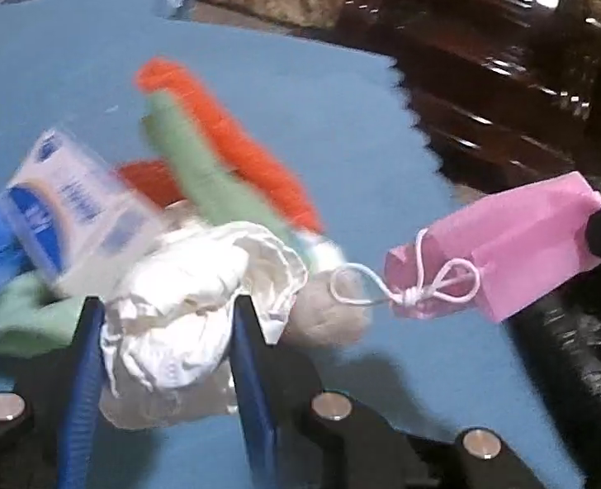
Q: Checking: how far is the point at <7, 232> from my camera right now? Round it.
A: The camera is 22 cm from the point at <7, 232>.
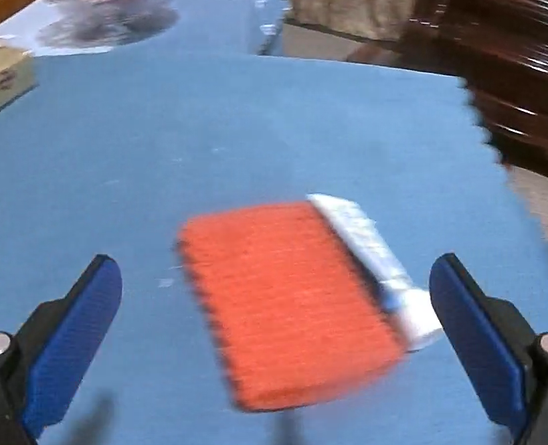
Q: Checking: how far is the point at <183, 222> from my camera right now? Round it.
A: The camera is 31 cm from the point at <183, 222>.
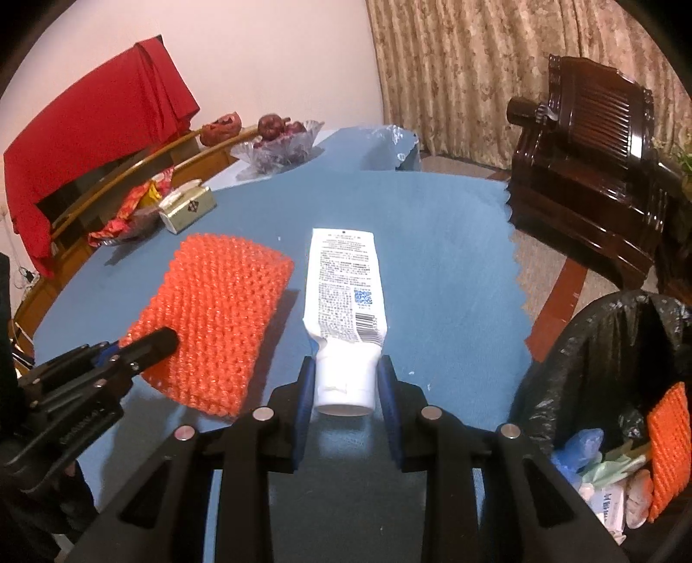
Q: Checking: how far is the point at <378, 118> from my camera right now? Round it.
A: The camera is 211 cm from the point at <378, 118>.
